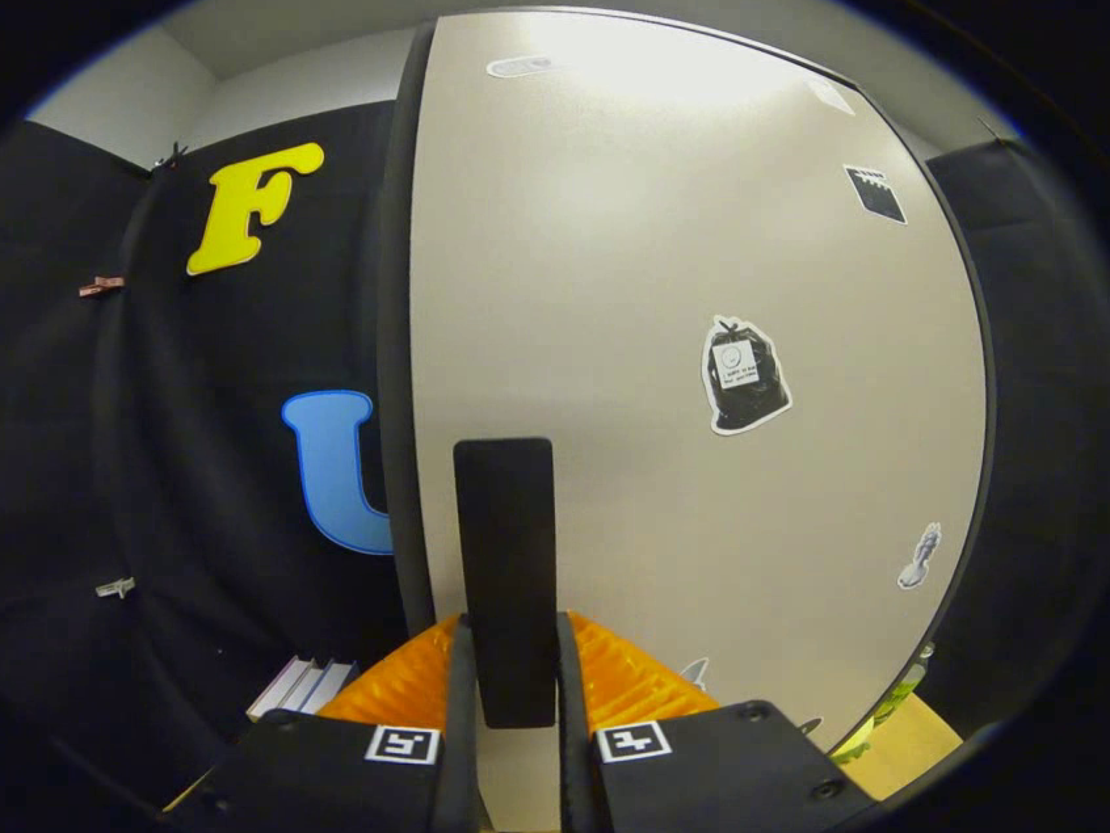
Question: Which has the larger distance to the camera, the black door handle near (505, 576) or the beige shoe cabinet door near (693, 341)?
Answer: The beige shoe cabinet door

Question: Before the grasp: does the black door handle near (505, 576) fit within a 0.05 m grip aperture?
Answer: Yes

